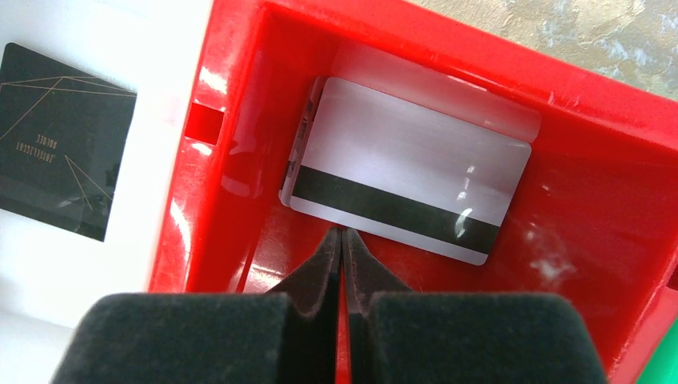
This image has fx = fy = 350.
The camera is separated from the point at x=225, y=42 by sixty-six millimetres.
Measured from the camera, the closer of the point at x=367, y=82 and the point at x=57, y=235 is the point at x=367, y=82.
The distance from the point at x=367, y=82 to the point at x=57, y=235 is one hundred forty-eight millimetres.
